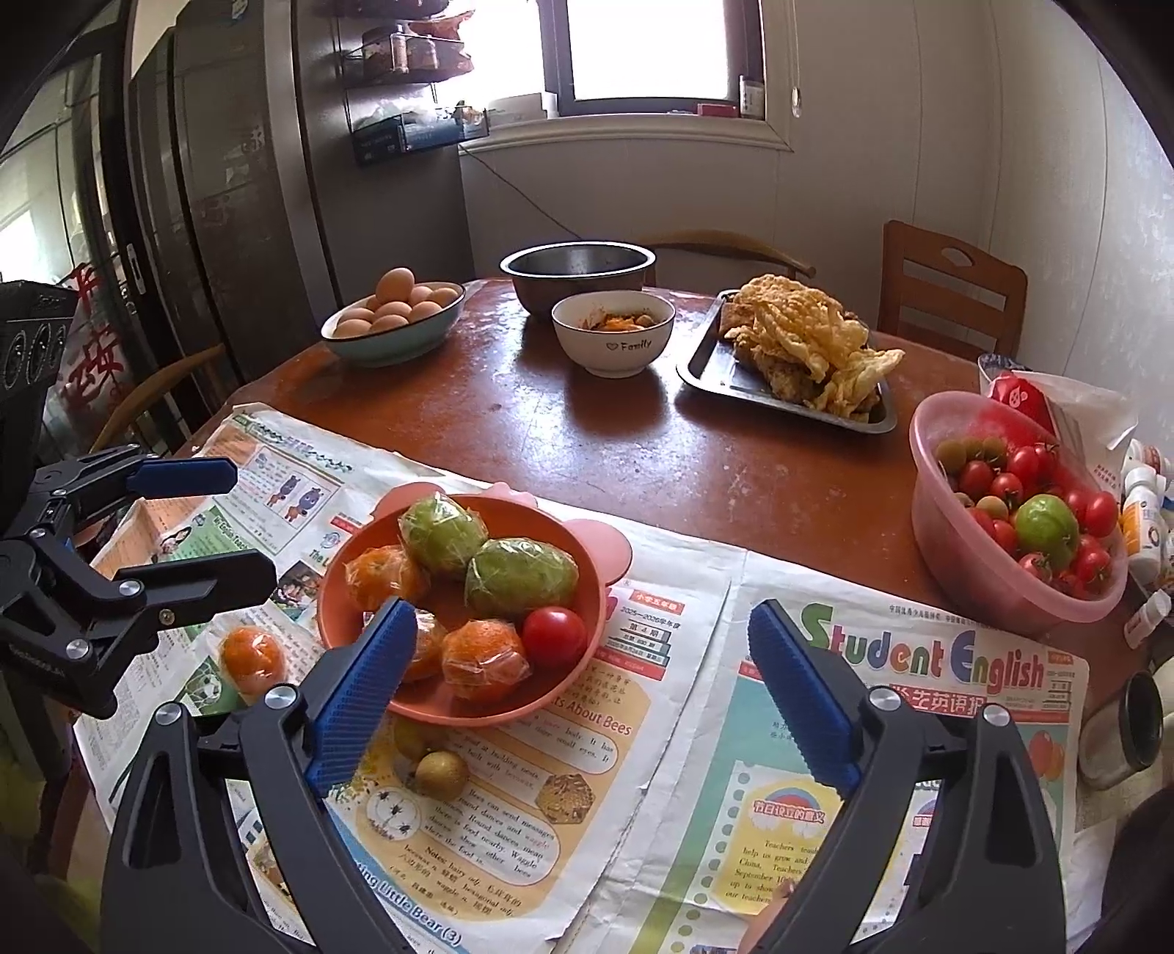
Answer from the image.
Measured across, the tomato at (552, 630) comes to 29 mm.
Of the orange plate at (601, 551) and the tomato at (552, 630), the one sitting further away is the orange plate.
The tomato at (552, 630) lies at a distance from the orange plate at (601, 551) of about 58 mm.
